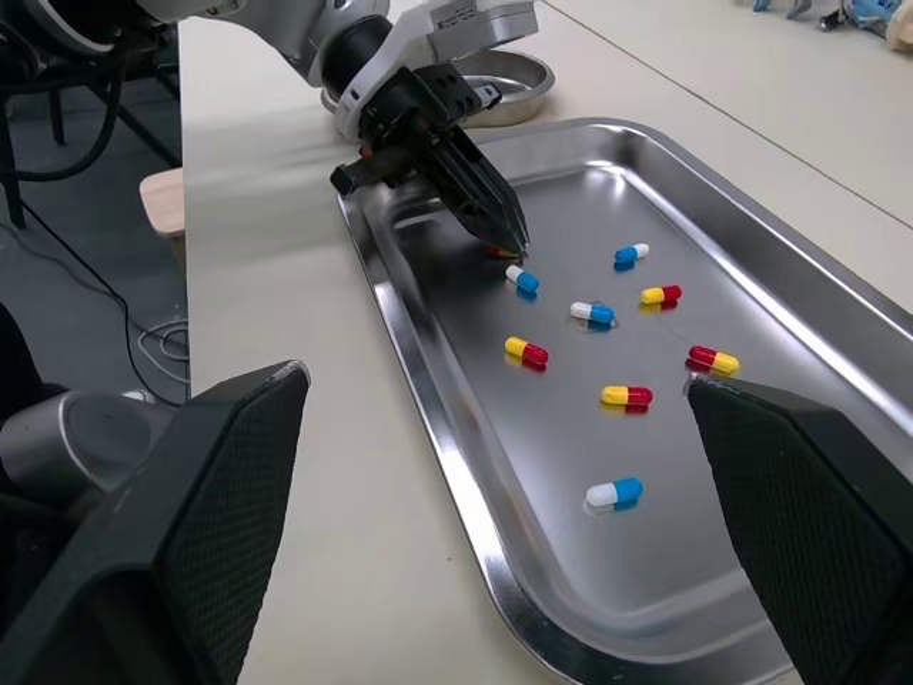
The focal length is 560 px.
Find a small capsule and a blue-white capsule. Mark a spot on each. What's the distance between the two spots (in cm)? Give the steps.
Small capsule: pixel (515, 346), depth ≈ 24.9 cm
Blue-white capsule: pixel (632, 253), depth ≈ 29.2 cm
Offset across the image ≈ 8.2 cm
Depth offset = 29.2 - 24.9 = 4.3 cm
Total distance = √(offset across the image² + depth offset²) = √(8.2² + 4.3²) = 9.3 cm
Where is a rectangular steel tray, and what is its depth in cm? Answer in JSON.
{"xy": [638, 595], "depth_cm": 17.8}
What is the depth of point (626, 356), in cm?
25.0
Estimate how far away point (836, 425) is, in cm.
7.2
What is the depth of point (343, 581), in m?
0.19
